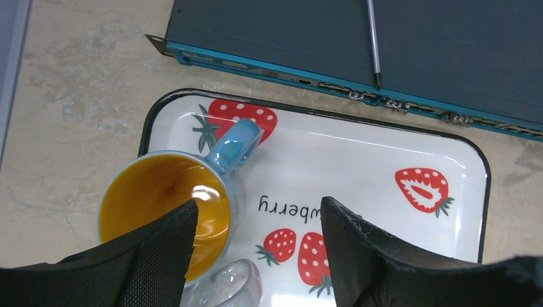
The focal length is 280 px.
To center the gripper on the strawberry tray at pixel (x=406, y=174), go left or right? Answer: right
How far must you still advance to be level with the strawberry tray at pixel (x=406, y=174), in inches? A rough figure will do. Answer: 4 in
